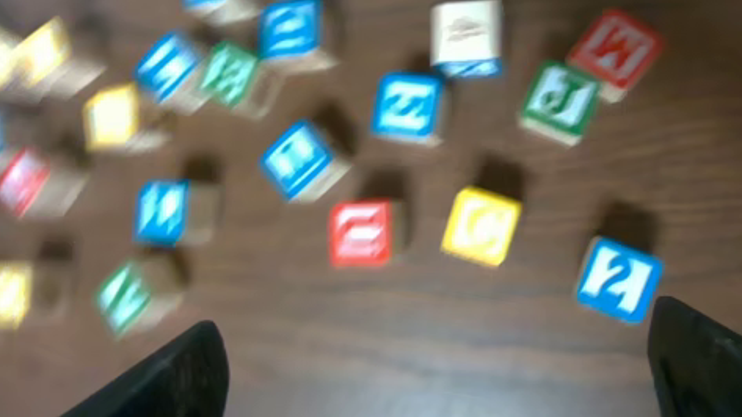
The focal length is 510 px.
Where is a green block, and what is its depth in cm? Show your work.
Position in the image: (232, 65)
Endpoints: (216, 100), (242, 49)
Size in pixels = sqrt((242 - 216)**2 + (100 - 49)**2) = 57 px
True size ~ 3.2 cm
Distance = focal length * true size / size in pixels = 510 * 3.2 / 57 = 28.6 cm
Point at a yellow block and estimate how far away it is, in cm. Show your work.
Position in the image: (110, 108)
Endpoints: (112, 88), (112, 146)
Size in pixels = 146 - 88 = 58 px
True size ~ 3.5 cm
Distance = focal length * true size / size in pixels = 510 * 3.5 / 58 = 30.8 cm
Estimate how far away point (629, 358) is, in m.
0.251
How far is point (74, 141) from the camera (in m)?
0.342
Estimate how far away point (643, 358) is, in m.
0.250
